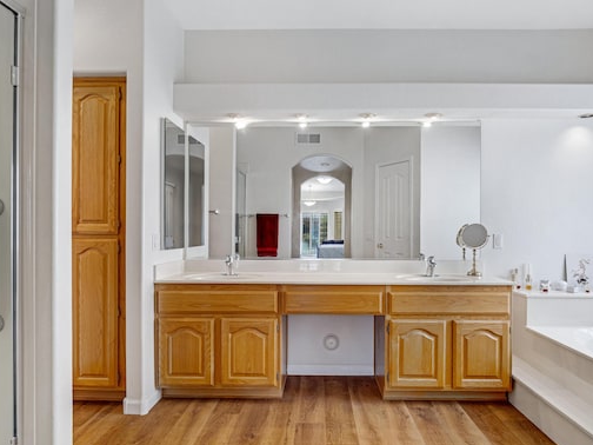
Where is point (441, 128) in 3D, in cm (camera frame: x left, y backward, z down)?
(-118, -334, -76)

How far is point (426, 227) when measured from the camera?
10.8 ft

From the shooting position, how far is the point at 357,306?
2823 millimetres

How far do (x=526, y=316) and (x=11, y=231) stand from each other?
122 inches

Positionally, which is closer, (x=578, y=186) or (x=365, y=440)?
(x=365, y=440)

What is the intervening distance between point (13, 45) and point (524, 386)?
326 cm

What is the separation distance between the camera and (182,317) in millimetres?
2799

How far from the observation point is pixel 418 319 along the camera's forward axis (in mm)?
2803

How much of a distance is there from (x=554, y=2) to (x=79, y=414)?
4231 millimetres

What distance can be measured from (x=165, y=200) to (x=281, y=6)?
1634mm

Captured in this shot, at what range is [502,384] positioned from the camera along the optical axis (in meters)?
2.76

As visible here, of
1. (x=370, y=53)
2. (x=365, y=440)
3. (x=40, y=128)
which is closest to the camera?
(x=40, y=128)

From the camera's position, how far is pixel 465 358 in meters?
2.78

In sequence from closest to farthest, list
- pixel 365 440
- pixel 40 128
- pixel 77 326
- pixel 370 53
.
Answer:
1. pixel 40 128
2. pixel 365 440
3. pixel 77 326
4. pixel 370 53

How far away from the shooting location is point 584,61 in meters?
3.22

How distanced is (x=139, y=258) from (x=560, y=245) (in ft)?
10.5

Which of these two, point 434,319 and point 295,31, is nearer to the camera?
point 434,319

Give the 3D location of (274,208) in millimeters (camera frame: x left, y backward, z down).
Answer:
(181, -3402, -110)

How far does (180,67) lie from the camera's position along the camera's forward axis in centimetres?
330

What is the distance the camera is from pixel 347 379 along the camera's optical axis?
3262mm

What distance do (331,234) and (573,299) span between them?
5.97ft

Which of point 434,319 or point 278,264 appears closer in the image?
point 434,319

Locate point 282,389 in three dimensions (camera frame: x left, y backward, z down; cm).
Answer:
(10, -296, 122)
